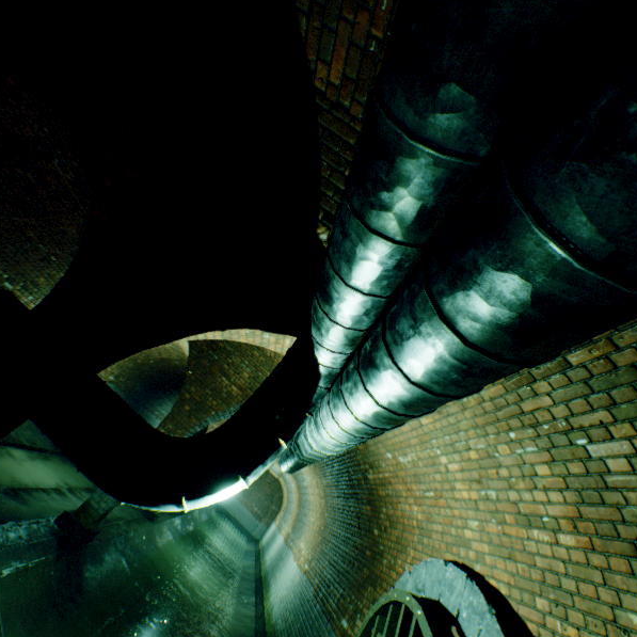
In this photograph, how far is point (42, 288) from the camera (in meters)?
8.28

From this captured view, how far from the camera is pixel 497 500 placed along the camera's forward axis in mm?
3140

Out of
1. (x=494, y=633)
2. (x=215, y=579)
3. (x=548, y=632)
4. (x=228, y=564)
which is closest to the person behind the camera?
(x=548, y=632)

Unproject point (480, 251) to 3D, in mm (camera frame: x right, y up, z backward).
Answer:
(485, 202, -1001)

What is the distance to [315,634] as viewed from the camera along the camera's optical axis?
6.72 metres

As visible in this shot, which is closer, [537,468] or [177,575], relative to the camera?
[537,468]

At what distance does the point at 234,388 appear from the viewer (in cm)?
734

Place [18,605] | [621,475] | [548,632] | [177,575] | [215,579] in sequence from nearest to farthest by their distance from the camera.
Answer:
1. [621,475]
2. [548,632]
3. [18,605]
4. [177,575]
5. [215,579]

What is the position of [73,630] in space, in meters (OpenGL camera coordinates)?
(-3.55, -4.51, -5.12)

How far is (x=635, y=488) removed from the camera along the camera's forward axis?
6.46 feet

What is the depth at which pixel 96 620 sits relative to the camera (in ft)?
18.7

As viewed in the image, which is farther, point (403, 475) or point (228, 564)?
point (228, 564)

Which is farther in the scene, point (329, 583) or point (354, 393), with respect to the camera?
point (329, 583)

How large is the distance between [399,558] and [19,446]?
391 inches

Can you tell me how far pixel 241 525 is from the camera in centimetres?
2811

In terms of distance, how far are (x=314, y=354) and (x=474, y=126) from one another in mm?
2357

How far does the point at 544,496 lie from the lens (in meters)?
2.62

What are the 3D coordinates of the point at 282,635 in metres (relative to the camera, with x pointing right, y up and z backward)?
(-0.85, -7.55, -8.30)

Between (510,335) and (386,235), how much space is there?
77 centimetres

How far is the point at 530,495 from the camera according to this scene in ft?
9.02

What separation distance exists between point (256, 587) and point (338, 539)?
855 centimetres

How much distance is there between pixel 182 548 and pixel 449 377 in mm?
14600

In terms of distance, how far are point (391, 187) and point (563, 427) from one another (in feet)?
6.94
